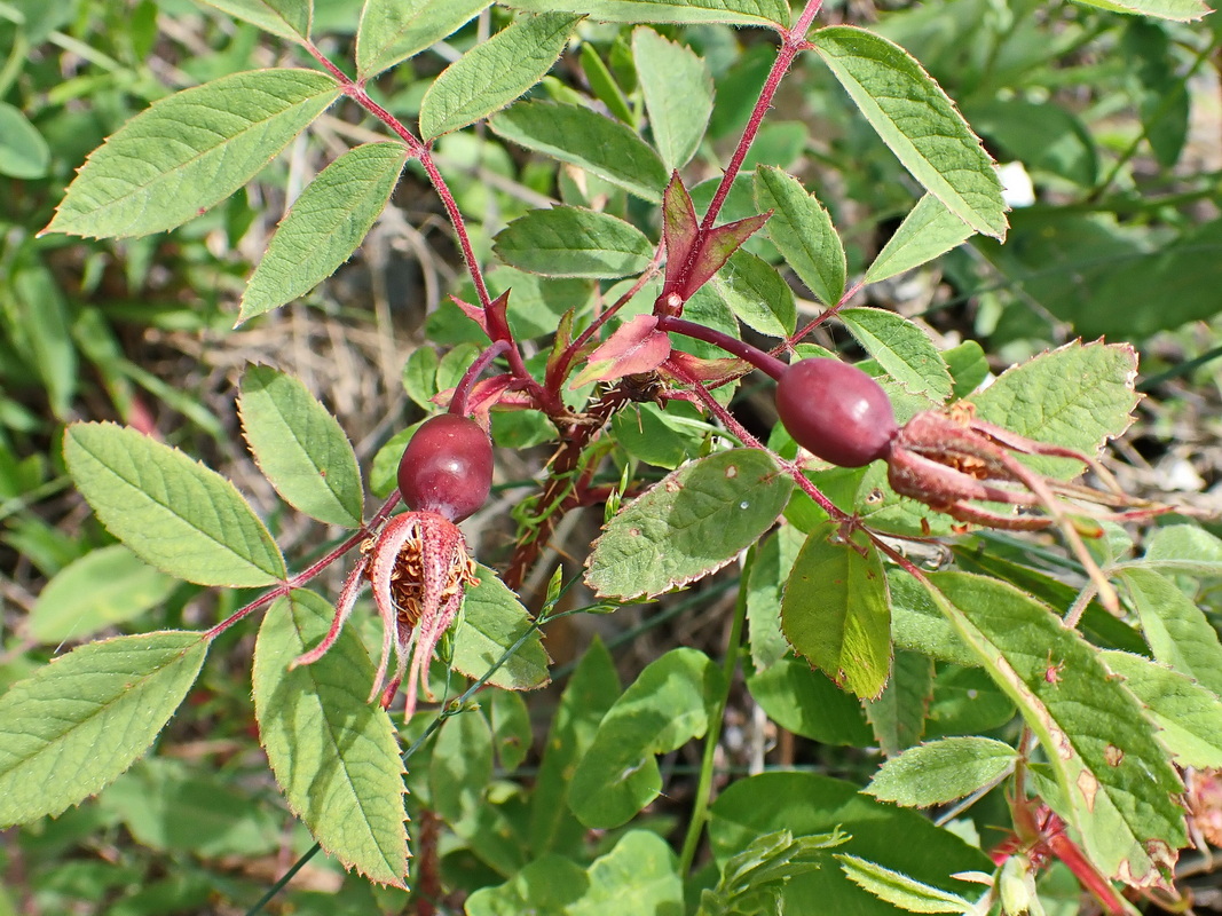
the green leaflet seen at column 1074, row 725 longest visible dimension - 3.7 cm.
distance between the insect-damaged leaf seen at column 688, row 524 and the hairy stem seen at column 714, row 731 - 5.5 cm.
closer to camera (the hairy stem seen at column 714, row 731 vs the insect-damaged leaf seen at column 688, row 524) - The insect-damaged leaf.
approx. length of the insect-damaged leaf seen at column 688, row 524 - 2.5 cm.
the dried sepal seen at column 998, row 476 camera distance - 15.6 cm.
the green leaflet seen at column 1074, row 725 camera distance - 14.6 cm.
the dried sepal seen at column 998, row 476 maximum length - 2.9 cm.
